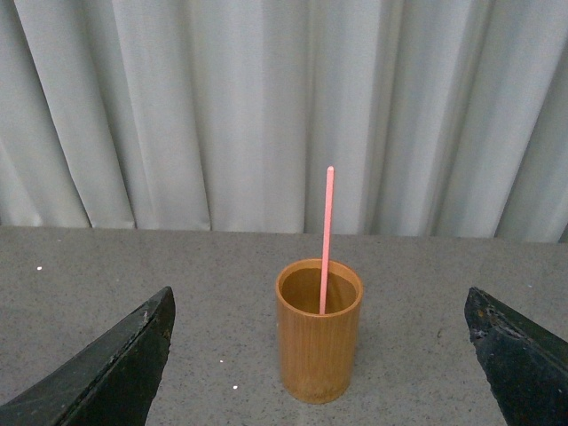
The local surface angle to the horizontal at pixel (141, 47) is 90°.
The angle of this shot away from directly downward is 60°.
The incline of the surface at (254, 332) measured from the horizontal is 0°.
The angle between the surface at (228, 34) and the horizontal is 89°.
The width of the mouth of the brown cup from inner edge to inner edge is 7.5cm.
